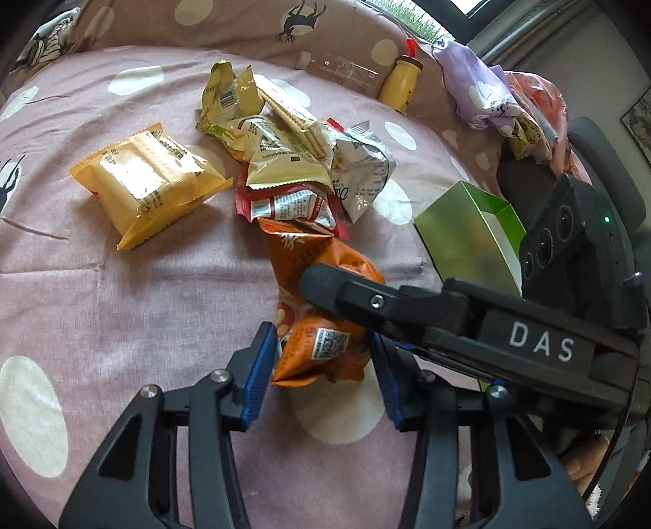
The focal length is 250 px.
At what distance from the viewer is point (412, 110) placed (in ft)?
1.583

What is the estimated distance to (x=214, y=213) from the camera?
0.487ft

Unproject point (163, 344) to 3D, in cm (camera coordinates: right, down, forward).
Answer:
(-8.2, 3.9, 10.2)

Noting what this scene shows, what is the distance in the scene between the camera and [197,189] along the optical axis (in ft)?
0.420

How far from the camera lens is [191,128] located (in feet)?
0.551

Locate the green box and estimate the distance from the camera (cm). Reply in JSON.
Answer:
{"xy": [468, 240], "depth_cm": 20.0}

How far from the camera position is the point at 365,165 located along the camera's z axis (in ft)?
0.573

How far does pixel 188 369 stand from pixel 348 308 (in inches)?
3.37

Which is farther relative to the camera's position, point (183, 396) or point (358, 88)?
point (358, 88)

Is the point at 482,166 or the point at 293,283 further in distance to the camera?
the point at 482,166

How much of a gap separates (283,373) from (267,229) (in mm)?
63

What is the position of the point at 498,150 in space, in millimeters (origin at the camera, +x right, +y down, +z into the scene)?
(593, -400, 643)

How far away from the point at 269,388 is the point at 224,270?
7.1 centimetres

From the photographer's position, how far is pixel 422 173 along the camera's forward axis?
12.79 inches

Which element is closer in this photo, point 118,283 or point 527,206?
point 118,283

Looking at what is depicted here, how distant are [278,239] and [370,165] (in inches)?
4.14

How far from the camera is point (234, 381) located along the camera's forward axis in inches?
2.96

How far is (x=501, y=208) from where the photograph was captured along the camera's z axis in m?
0.309
